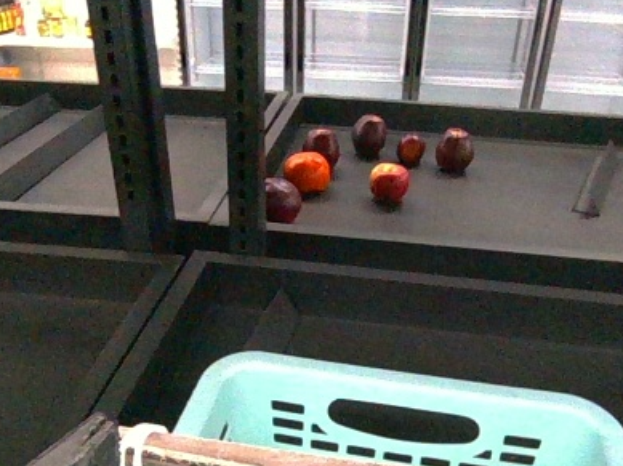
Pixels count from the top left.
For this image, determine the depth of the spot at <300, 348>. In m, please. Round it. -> 0.80
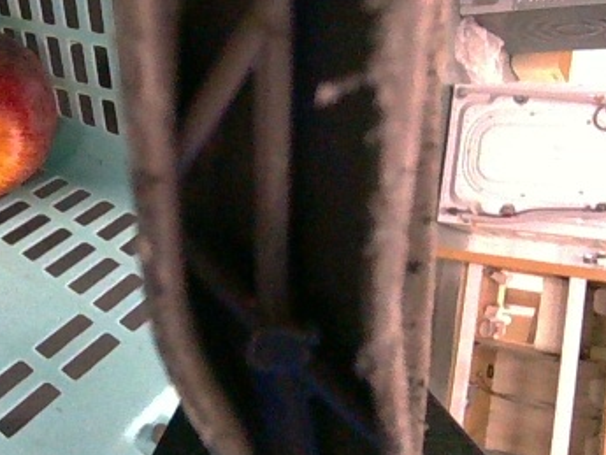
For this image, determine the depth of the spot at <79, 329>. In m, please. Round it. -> 0.25
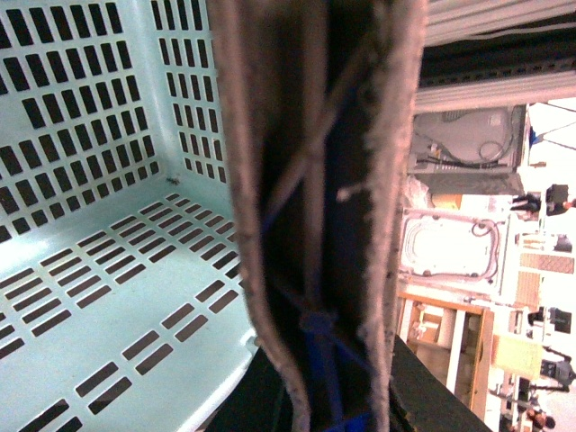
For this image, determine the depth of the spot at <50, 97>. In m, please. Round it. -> 0.26
